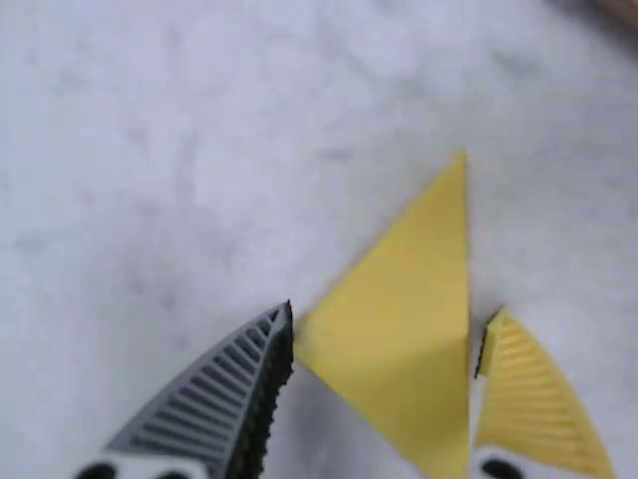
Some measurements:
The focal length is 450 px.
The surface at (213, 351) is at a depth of 10.2 centimetres.
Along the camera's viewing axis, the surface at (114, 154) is 12.8 centimetres out.
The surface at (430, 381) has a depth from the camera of 12.1 centimetres.
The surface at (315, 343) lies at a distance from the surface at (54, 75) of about 10.4 centimetres.
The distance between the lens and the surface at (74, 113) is 12.7 centimetres.
